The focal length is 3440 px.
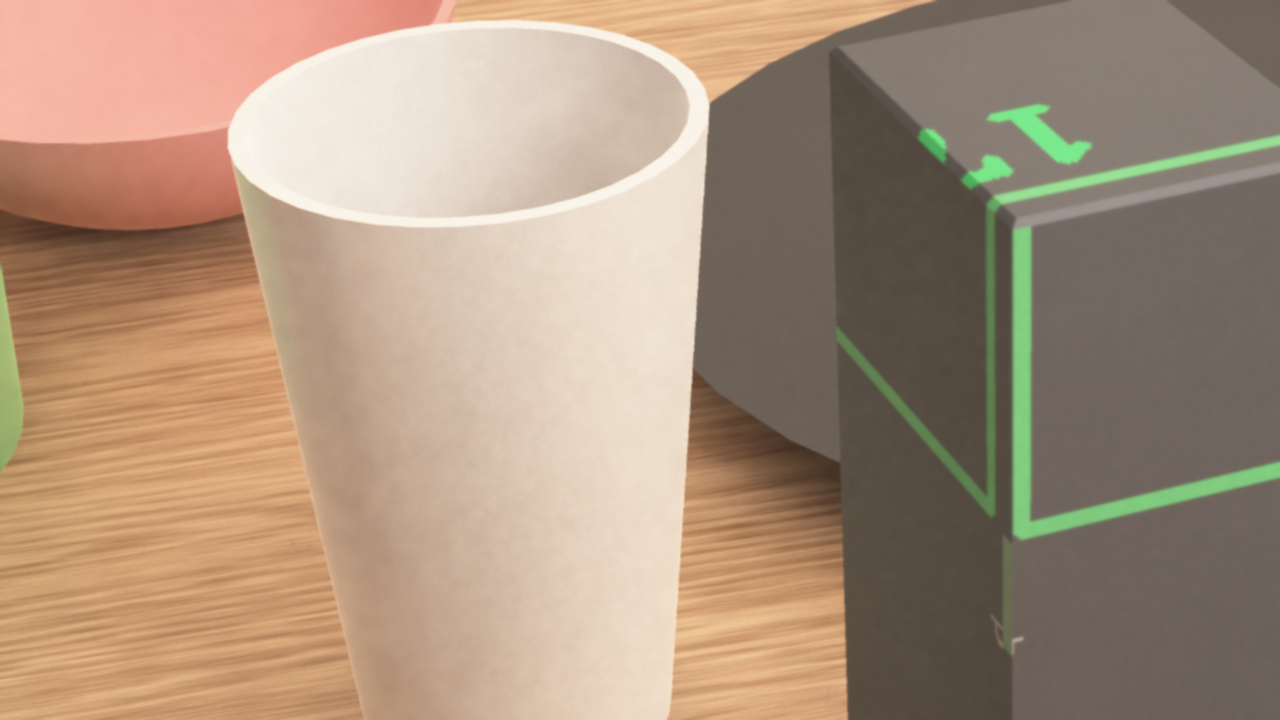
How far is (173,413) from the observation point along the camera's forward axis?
2.320 feet

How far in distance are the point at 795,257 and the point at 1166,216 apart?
15.05 inches

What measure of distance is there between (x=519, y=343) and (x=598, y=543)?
0.146 ft

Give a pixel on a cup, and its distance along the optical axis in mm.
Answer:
(488, 354), 533 mm

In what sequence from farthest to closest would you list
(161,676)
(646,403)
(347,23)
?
(347,23) → (161,676) → (646,403)

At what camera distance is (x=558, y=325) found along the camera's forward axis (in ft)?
1.750

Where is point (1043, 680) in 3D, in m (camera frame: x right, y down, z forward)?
(0.043, 0.034, 0.371)

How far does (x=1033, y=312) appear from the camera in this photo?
348 millimetres

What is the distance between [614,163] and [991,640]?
226 millimetres

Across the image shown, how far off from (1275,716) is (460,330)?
18.2 centimetres

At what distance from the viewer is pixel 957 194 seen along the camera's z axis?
0.355 m

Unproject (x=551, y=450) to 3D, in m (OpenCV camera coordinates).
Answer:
(-0.014, 0.014, 0.546)

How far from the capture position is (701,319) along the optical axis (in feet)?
2.279

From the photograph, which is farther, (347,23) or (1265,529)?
(347,23)

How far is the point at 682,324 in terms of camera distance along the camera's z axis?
21.92 inches

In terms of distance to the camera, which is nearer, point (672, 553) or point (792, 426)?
point (672, 553)

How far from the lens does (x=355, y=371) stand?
54.1cm

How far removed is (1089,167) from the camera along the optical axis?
1.157ft
